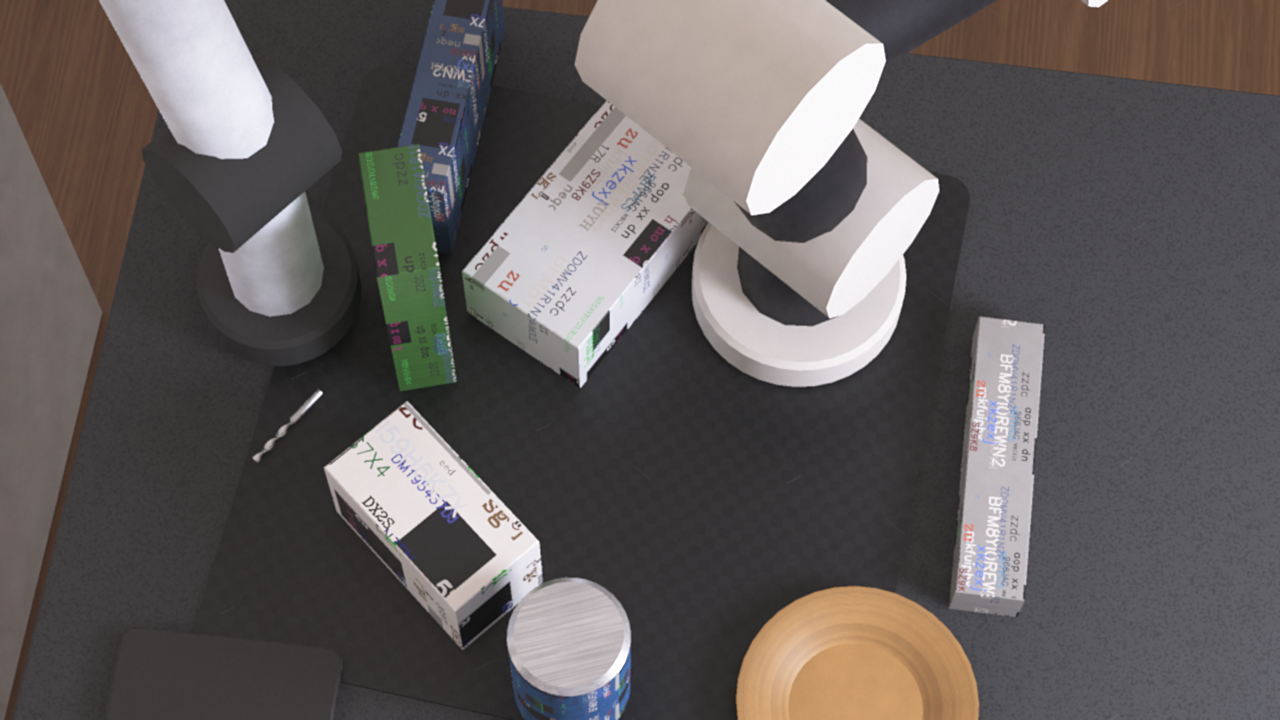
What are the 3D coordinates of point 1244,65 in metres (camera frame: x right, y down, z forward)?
(0.616, -0.300, 2.551)

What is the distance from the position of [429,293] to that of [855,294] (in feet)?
0.880

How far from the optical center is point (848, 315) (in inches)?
65.49

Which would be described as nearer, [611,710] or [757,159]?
[757,159]

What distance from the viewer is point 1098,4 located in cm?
153.2

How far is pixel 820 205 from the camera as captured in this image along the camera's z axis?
1456 mm

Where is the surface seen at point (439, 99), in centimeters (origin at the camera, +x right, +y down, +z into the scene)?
(-13.3, -17.3, 166.5)

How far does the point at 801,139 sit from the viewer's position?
4.165ft

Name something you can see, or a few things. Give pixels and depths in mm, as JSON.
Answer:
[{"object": "box", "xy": [452, 103], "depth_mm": 1663}]

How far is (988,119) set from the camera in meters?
1.767

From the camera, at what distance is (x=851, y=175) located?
1.469 m

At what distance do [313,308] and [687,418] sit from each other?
259 millimetres

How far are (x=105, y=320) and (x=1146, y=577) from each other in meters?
1.177

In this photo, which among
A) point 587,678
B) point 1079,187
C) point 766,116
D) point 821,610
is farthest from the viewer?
point 1079,187

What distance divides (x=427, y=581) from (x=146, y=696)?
200 millimetres

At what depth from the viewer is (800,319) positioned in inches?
64.99

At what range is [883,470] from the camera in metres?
1.656

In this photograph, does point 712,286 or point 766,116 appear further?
point 712,286
